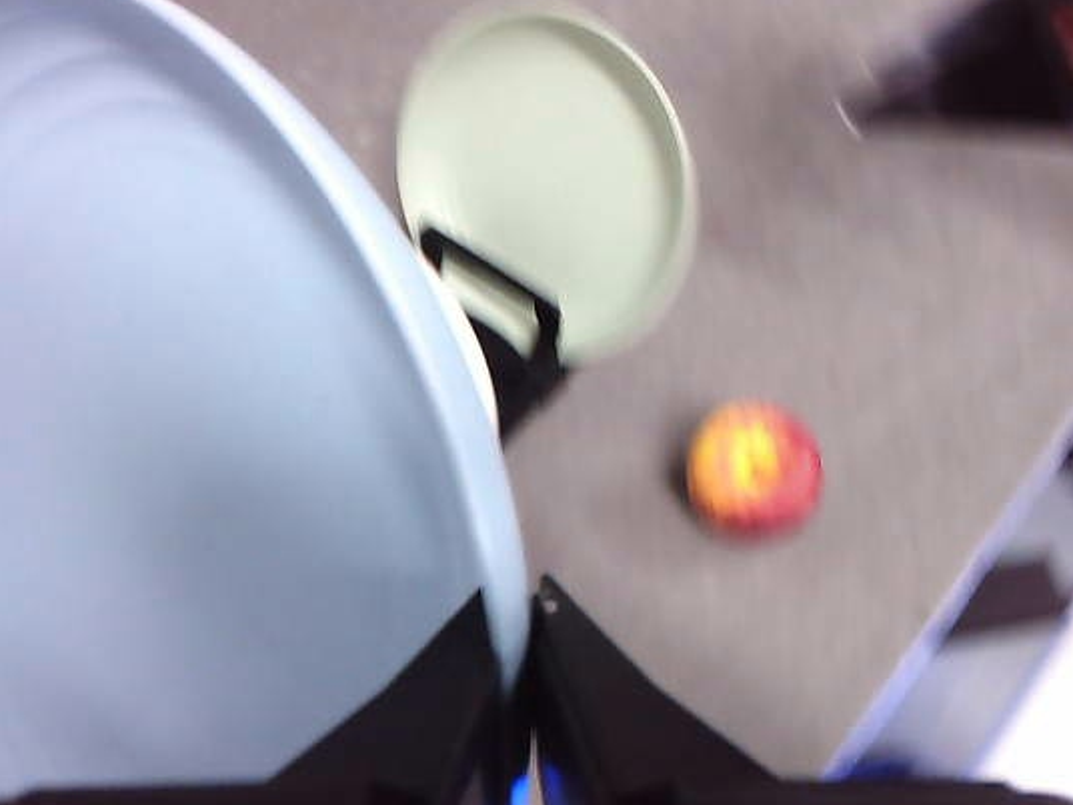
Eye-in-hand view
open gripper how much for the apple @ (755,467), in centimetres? That'd be about 7.1 centimetres.
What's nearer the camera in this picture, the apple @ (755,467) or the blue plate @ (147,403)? The blue plate, I think.
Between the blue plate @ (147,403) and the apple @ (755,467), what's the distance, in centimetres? Straight line: 36.6 centimetres.
